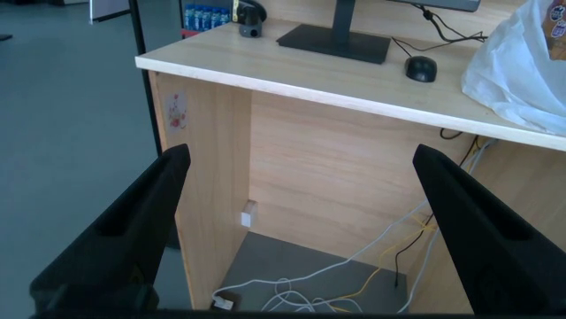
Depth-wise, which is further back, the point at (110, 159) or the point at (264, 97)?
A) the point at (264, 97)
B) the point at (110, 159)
B
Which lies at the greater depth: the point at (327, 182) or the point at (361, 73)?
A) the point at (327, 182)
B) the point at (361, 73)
A
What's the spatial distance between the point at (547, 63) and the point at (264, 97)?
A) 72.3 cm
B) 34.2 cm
A
